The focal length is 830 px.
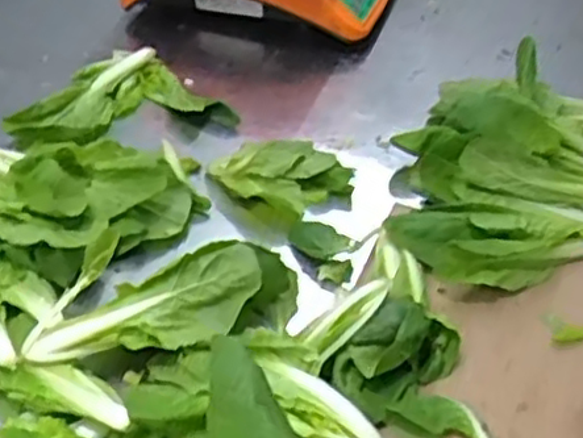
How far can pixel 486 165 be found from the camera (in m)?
0.676

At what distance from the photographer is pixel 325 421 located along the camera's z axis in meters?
0.517

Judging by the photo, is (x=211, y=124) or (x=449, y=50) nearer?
(x=211, y=124)

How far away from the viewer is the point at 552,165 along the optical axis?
0.672m

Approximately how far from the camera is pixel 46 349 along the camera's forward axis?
1.811ft

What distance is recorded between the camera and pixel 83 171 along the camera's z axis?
69.4cm

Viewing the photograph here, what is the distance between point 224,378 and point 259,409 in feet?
0.055

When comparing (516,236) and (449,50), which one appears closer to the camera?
(516,236)

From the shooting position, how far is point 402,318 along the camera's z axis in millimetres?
571

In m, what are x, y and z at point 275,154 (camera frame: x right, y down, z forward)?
(-0.014, -0.056, 0.714)

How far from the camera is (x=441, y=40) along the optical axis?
0.884 meters

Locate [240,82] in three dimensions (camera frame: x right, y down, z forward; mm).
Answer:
(-53, -141, 846)

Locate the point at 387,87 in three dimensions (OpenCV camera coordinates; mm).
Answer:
(96, -132, 840)

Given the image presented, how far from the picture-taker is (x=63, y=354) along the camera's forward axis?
55.3 centimetres

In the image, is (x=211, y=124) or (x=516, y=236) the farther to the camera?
(x=211, y=124)

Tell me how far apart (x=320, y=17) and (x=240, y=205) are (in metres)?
0.244

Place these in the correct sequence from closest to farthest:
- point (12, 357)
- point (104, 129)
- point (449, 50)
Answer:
point (12, 357)
point (104, 129)
point (449, 50)

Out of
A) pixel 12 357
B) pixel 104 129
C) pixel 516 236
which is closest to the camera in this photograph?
pixel 12 357

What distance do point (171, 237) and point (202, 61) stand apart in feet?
1.040

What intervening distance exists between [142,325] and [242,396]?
31.3 cm

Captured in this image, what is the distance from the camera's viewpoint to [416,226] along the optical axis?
0.649m

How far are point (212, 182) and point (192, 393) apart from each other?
0.241 m

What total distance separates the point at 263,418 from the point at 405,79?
635 millimetres
